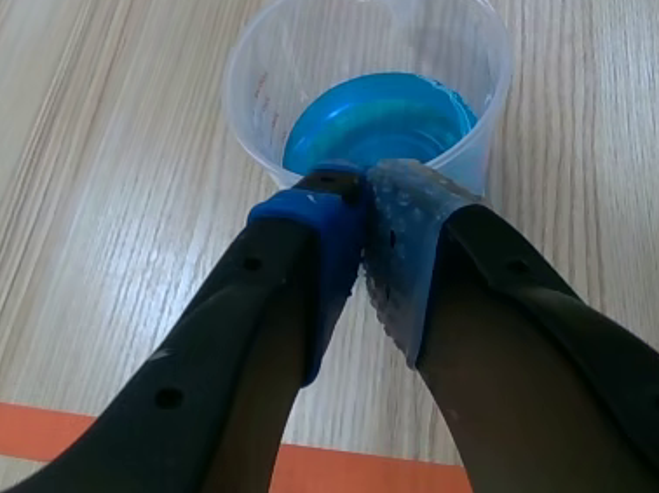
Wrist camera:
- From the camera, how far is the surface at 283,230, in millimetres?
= 100
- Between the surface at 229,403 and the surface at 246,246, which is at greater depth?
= surface at 246,246
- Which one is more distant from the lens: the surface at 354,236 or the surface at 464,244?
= surface at 354,236
